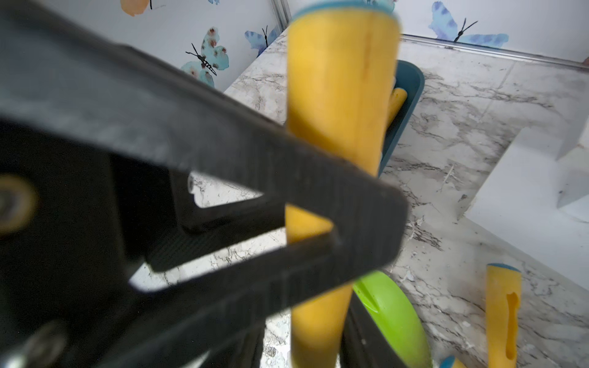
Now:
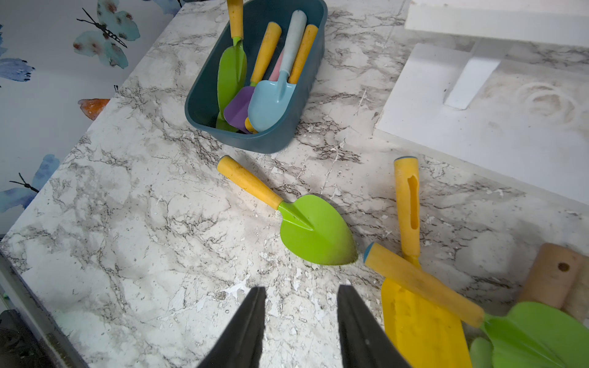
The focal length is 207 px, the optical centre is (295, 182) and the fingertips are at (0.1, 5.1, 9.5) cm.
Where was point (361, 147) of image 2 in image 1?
[443, 230]
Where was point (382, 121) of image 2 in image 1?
[473, 210]
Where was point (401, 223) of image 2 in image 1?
[492, 344]
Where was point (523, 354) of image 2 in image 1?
out of view
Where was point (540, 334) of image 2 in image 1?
out of view
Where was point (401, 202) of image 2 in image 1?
[493, 319]
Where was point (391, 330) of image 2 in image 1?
out of view
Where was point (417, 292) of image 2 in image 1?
out of view
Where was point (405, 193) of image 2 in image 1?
[501, 310]
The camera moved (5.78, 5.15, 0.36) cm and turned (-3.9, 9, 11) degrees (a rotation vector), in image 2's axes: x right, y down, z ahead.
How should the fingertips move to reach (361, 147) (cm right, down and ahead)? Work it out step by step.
Same point in image 1: (443, 230)
Lens distortion: small, but non-square pixels can throw off triangulation
Estimated depth: about 28.4 cm
Right of the camera: about 9.1 cm
Down from the camera: about -4.6 cm
From the fingertips = (right, down, depth) - fingertips = (9.1, -4.6, 28.4) - (0.1, 5.1, 9.5) = (9.0, -9.7, 18.9) cm
Between the fingers? no
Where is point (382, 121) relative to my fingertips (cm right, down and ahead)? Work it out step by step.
Same point in image 1: (473, 210)
Lens distortion: small, but non-square pixels can throw off triangulation
Estimated depth: about 27.3 cm
Right of the camera: about 11.4 cm
Down from the camera: about -7.5 cm
From the fingertips = (right, down, depth) - fingertips = (11.4, -7.5, 27.3) - (0.1, 5.1, 9.5) = (11.3, -12.6, 17.8) cm
Between the fingers? no
